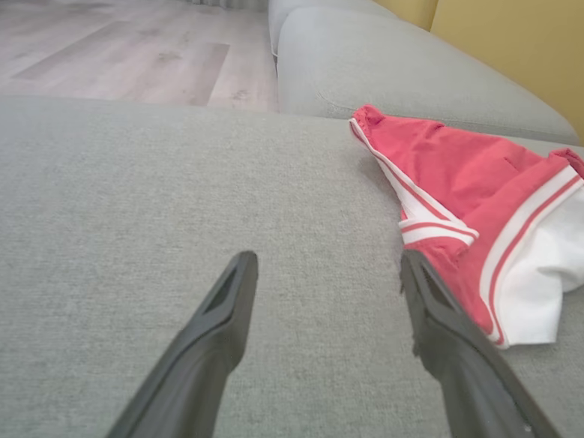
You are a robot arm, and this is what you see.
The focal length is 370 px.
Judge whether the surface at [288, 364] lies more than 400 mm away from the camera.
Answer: No.
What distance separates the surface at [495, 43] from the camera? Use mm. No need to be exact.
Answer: Looks like 1035 mm.
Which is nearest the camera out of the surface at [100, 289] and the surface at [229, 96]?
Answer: I'd say the surface at [100, 289].
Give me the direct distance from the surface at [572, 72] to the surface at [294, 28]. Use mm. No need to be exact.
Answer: Looks like 808 mm.
